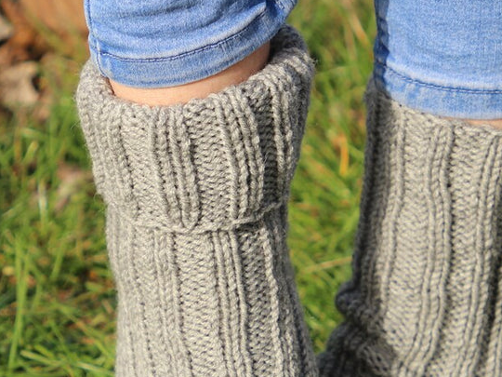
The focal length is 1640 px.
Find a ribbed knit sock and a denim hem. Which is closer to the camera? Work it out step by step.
Ribbed knit sock: pixel (214, 360), depth ≈ 80.5 cm
Denim hem: pixel (205, 52), depth ≈ 73.0 cm
Compare the depths: 73.0 < 80.5
Answer: denim hem
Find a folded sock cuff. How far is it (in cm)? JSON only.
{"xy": [200, 145], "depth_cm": 74.3}
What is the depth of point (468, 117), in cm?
83.3
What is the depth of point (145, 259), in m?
0.786
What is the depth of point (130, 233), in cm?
78.5
